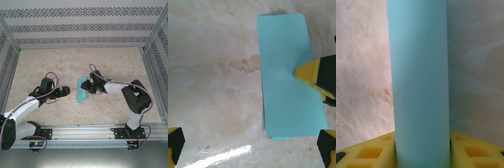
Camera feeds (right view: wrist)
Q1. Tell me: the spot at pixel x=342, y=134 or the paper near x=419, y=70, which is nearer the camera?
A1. It looks like the paper near x=419, y=70 is nearer.

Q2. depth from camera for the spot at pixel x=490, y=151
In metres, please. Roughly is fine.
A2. Close to 0.06 m.

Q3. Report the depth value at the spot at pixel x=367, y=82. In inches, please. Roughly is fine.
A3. Its depth is about 7 in.

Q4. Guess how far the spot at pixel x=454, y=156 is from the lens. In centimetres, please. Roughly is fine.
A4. It's 7 cm away.

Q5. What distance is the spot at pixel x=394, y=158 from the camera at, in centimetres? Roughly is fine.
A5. About 7 cm.

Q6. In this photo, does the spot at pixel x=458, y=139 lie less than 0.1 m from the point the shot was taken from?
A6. Yes.

